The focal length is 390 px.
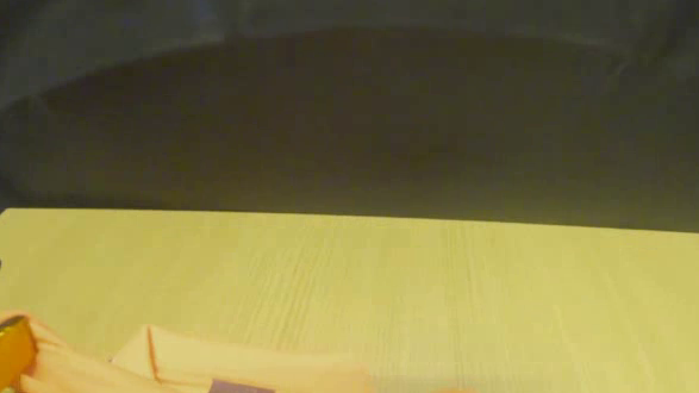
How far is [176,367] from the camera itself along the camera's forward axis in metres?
0.197

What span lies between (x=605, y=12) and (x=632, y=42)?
0.120 feet

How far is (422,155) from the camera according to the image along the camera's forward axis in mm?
307

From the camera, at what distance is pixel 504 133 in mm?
285

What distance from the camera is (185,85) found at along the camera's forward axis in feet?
1.002

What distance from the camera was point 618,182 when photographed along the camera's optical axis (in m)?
0.281

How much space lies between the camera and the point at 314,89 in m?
0.294

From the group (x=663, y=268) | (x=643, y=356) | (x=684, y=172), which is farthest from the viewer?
(x=684, y=172)

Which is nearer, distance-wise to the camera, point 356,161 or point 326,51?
point 326,51

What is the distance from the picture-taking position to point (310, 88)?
0.293m

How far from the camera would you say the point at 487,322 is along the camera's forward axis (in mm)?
209

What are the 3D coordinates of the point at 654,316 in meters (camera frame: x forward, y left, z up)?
(0.188, -0.208, -0.089)

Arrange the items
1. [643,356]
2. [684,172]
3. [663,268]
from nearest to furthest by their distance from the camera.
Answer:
[643,356] → [663,268] → [684,172]

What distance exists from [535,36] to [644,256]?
22.7 centimetres

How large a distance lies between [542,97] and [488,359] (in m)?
0.224

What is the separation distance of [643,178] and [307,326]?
0.320 m

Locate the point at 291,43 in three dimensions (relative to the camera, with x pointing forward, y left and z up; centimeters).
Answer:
(27.7, 5.1, 13.7)

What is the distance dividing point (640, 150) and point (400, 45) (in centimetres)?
22.9

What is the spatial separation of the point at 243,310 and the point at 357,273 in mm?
85

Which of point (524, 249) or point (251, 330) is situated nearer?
point (251, 330)

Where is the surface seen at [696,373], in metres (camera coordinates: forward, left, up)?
(0.136, -0.211, -0.119)

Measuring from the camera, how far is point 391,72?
27.8 cm

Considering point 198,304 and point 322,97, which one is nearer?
point 198,304
